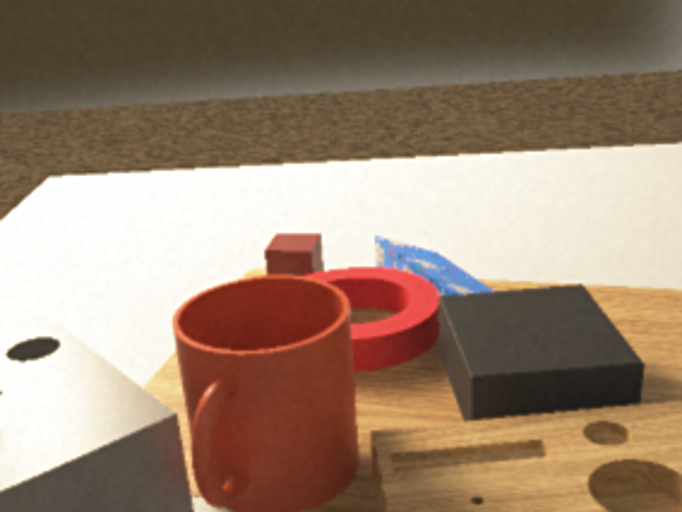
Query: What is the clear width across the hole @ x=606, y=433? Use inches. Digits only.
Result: 0.9
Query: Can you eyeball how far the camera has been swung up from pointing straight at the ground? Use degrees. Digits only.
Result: 68
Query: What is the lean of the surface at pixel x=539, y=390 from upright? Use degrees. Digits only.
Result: 0
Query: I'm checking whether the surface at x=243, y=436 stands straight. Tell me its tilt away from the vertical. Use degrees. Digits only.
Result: 0
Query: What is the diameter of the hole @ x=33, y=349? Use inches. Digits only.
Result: 1.1
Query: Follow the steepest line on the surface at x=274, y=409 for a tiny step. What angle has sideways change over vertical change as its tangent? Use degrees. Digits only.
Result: 0
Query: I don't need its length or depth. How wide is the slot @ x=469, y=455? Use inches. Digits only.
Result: 0.6
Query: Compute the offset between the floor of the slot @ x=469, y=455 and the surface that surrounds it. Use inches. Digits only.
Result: 0.2
